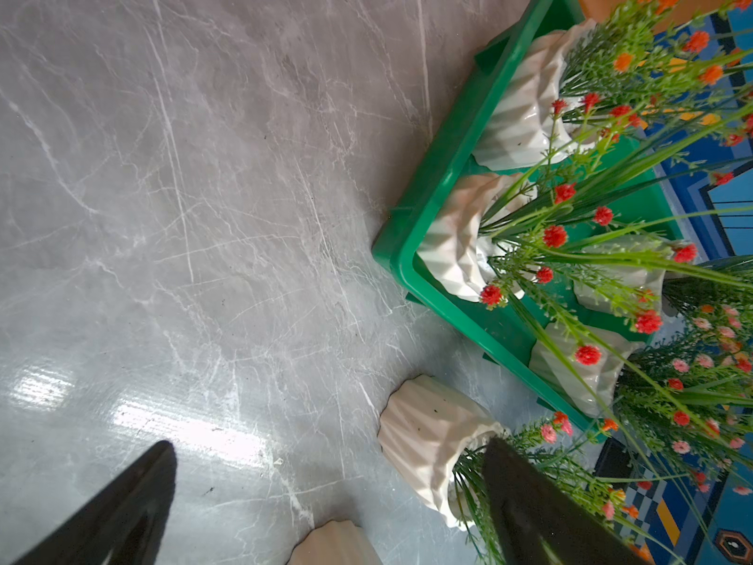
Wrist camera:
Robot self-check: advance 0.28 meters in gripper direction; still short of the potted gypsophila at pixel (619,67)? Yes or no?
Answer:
no
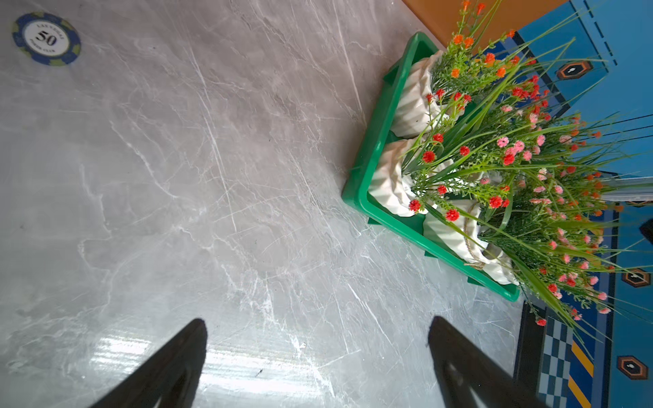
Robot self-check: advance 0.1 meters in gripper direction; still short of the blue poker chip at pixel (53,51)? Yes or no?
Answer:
yes
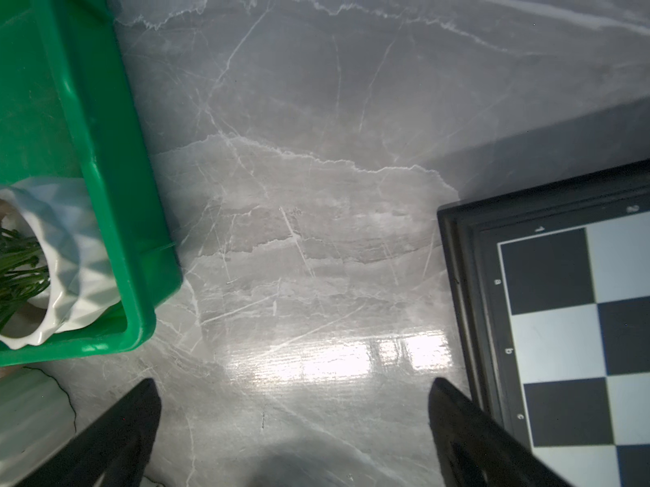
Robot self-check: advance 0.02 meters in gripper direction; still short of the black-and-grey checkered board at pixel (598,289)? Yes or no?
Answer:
yes
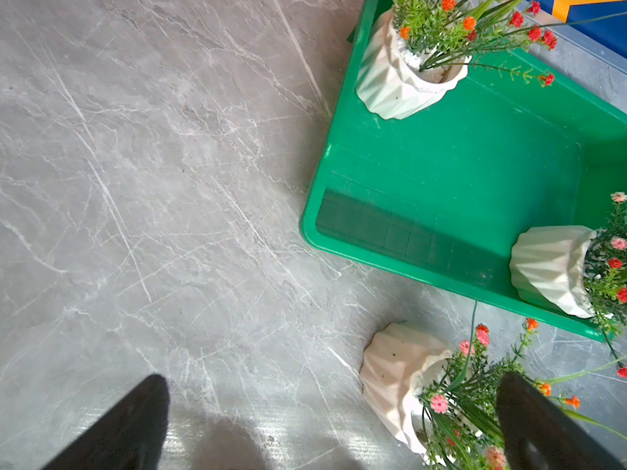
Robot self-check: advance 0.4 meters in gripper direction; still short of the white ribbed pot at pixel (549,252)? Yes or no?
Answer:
no
